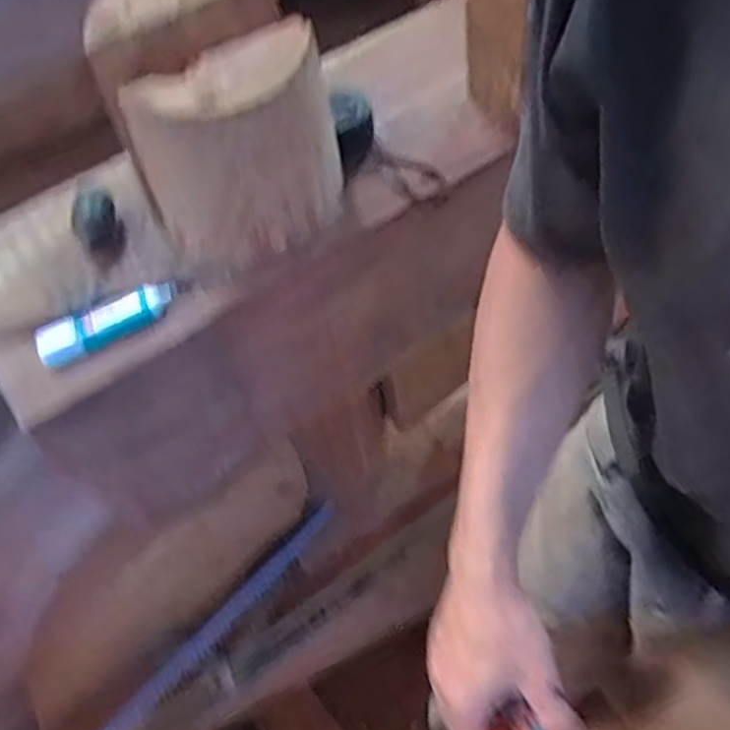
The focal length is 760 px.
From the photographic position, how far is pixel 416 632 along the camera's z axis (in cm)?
131.0

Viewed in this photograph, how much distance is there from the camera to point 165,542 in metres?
0.906

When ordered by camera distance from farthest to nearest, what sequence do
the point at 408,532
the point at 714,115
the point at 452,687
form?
the point at 408,532 > the point at 452,687 > the point at 714,115

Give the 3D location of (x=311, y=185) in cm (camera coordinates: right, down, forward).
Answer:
(-4.5, -15.2, 68.3)

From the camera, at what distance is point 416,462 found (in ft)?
3.816

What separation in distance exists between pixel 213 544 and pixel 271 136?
0.563 m

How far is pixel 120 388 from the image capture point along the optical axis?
667 mm

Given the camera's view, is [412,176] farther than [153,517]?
No

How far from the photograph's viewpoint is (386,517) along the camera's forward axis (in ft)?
3.840

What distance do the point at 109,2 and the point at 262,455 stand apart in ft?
1.545

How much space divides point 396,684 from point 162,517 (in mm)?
635

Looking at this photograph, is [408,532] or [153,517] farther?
[408,532]

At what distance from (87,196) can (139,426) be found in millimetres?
222

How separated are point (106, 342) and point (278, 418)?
244 millimetres

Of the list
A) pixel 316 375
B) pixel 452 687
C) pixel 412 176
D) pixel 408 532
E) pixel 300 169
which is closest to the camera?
pixel 452 687

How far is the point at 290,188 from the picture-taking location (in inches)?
26.31

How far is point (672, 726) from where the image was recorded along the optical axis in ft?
2.715

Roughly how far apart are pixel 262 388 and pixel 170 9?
34.6cm

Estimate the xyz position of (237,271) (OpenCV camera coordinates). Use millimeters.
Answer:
(-114, -81, 705)

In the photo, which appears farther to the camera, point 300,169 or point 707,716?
point 707,716

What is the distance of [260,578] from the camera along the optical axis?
1.086m

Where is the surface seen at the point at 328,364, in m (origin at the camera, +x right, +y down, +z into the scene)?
(-0.039, 0.003, 0.831)

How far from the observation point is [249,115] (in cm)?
58.7
